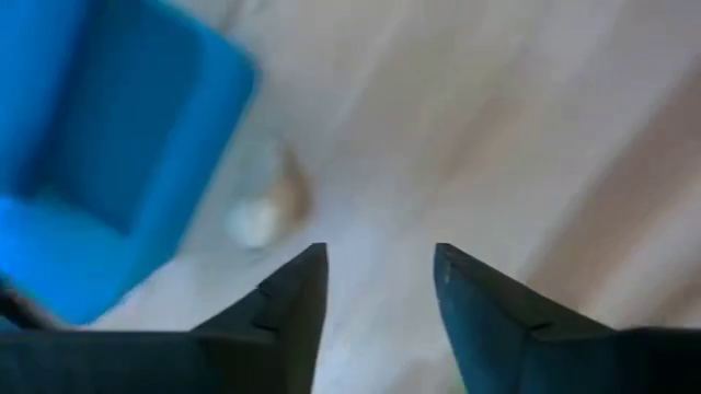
A straight line from the blue basket seen at x=99, y=164 to the spot at pixel x=399, y=198 would be 21.5 cm long.
The photo places the blurred garlic bulb seen at x=264, y=210 at a depth of 23.5 cm.
The blurred garlic bulb seen at x=264, y=210 and the spot at pixel x=300, y=213 are 2.5 cm apart.
The spot at pixel x=300, y=213 is at a depth of 23.0 cm.
The distance separating the spot at pixel x=273, y=187 and the spot at pixel x=282, y=286 is roughly 16.3 cm.
The camera is separated from the spot at pixel x=41, y=164 by 25.0 cm.
